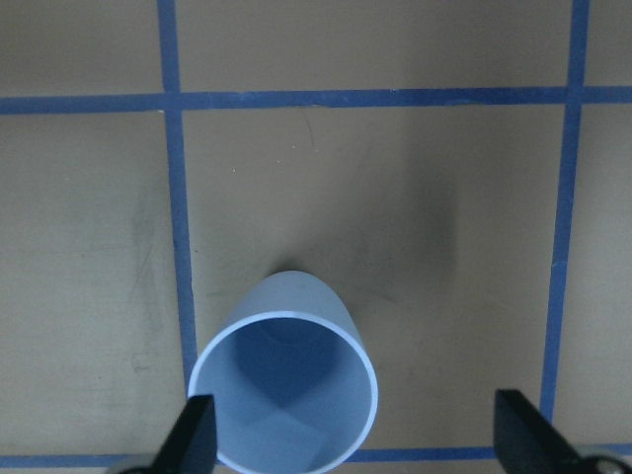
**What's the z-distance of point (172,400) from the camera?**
Approx. 302 millimetres.

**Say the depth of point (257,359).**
Approx. 265 millimetres.

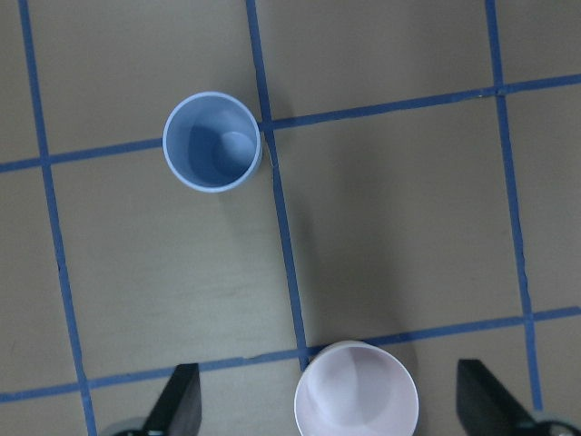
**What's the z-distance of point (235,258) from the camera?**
Approx. 425 millimetres.

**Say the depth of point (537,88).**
Approx. 409 millimetres.

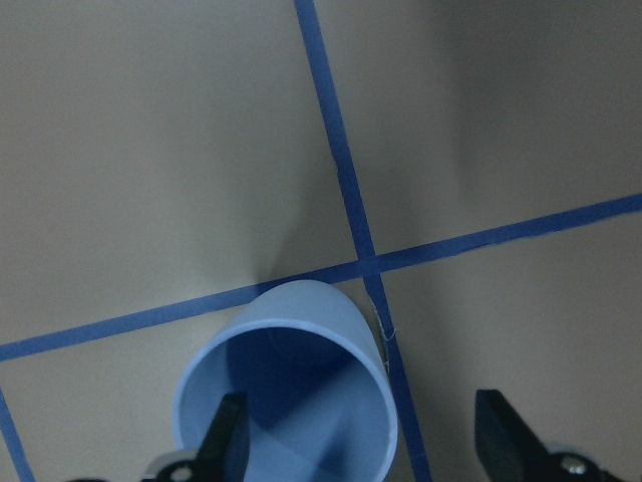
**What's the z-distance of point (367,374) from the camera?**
Approx. 216 millimetres.

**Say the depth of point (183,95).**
Approx. 242 millimetres.

